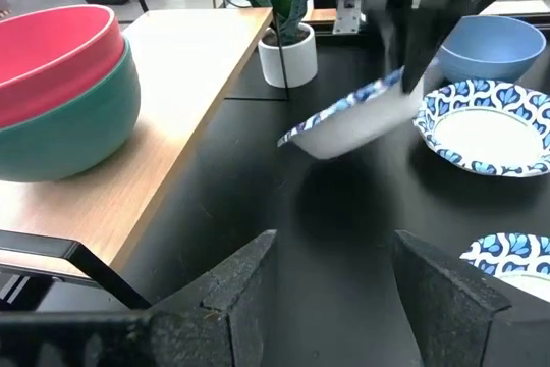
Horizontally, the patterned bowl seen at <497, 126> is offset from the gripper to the right.
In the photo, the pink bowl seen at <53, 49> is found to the left of the gripper.
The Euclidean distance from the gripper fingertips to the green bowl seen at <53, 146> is 21 cm.
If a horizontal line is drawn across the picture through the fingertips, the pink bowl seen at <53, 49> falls above it.
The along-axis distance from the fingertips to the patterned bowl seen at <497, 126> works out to 36 cm.
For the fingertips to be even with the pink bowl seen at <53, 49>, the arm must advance 20 cm.
